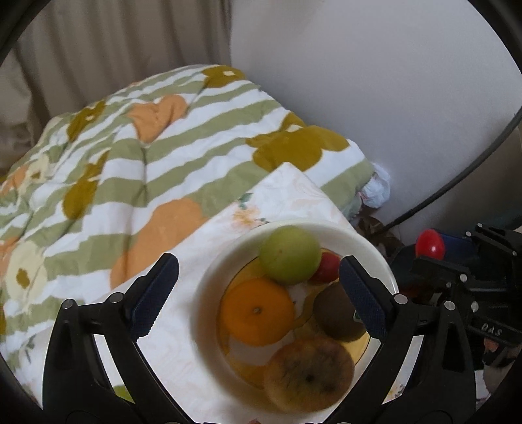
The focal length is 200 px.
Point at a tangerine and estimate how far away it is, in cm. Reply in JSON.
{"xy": [258, 312], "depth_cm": 12.6}
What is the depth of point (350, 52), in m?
0.446
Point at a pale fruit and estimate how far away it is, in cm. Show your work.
Location: (290, 252)
Endpoints: (273, 278), (308, 231)
Size in the image = √((308 - 273)² + (278 - 231)²) = 59 px
Physical size ≈ 4.7 cm
Depth = focal length × physical size / size in the image = 200 × 4.7 / 59 = 15.9 cm
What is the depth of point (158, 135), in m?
0.547
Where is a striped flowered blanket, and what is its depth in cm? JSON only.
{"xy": [120, 178], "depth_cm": 39.4}
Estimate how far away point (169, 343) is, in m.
0.146
